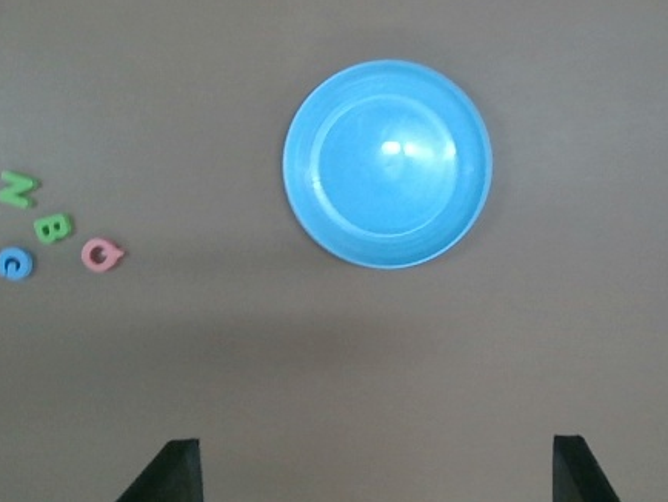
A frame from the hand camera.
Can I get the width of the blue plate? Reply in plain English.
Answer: The width across the blue plate works out to 20 centimeters.
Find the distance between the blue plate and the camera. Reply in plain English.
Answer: Measured from the camera, the blue plate is 59 centimeters away.
